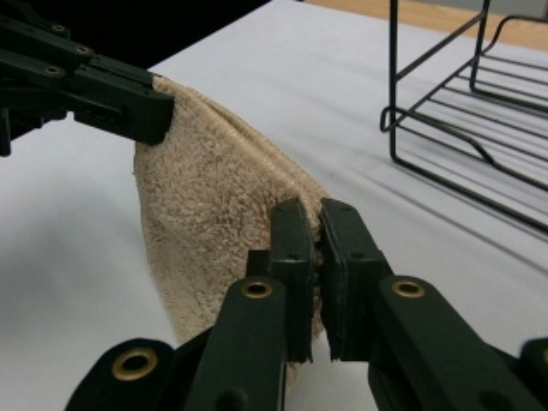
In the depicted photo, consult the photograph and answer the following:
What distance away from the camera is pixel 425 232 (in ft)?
0.742

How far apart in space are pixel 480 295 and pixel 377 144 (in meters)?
0.136

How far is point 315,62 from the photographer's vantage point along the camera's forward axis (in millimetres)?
392

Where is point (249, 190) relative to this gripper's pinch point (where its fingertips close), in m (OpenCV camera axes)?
(-0.018, -0.011, 0.013)

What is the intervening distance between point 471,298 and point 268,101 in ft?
0.821

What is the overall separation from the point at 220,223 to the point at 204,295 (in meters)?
0.044

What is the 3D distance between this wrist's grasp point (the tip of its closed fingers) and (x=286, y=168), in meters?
0.023

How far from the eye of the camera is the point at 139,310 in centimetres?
23.1

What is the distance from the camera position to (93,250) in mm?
275

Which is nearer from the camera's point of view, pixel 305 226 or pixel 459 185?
pixel 305 226

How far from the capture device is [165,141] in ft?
0.549

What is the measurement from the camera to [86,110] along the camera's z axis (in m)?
0.156

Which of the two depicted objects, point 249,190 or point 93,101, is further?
point 93,101

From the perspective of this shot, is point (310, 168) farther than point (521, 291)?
Yes

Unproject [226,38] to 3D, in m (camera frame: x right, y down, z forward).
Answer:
(-0.061, -0.217, 0.481)

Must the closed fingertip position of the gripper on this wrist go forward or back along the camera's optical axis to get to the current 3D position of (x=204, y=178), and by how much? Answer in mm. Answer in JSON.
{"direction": "forward", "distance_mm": 36}

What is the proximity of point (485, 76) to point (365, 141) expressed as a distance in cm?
12.7

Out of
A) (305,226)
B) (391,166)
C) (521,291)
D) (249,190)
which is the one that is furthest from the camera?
(391,166)

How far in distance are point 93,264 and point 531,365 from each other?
271 mm

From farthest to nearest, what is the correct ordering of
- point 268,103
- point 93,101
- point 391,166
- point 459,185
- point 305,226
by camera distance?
1. point 268,103
2. point 391,166
3. point 459,185
4. point 93,101
5. point 305,226

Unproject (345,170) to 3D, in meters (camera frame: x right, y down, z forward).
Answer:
(0.053, -0.026, 0.276)

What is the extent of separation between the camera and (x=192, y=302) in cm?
17.8

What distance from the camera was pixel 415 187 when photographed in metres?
0.251

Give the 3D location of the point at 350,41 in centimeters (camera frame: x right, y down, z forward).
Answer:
(8.4, -18.0, 40.6)

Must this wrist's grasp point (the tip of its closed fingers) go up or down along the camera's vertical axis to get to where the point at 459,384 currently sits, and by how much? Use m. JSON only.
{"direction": "down", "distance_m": 0.016}

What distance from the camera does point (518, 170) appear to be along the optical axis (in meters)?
0.242

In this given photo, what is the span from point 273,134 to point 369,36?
0.594ft
